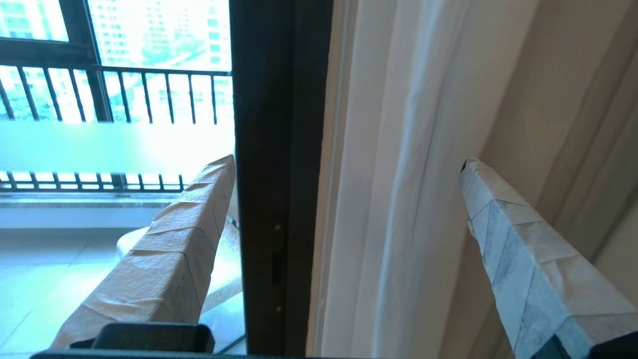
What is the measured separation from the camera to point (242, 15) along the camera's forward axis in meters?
0.390

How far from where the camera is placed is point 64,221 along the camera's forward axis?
196.6cm

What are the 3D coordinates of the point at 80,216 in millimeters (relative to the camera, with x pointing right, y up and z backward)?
(-1430, -223, -1958)

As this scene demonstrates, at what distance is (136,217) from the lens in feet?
6.456

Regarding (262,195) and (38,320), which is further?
(38,320)

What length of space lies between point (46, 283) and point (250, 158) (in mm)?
1896

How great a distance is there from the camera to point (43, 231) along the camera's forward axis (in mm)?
2005

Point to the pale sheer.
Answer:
(402, 175)

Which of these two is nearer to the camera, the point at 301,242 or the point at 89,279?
the point at 301,242

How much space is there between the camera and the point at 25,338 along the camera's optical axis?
144.7 centimetres

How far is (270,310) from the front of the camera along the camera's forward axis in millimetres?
590

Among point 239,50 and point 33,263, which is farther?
point 33,263

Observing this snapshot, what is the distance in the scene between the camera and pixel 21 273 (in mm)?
1742

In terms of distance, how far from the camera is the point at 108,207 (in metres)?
1.943

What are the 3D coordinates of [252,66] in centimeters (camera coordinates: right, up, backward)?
(-8.4, 14.0, -41.5)

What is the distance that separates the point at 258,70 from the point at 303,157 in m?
0.124

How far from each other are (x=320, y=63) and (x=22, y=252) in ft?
7.583

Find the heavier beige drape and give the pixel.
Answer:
(556,99)

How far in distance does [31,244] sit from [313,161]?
2273 mm
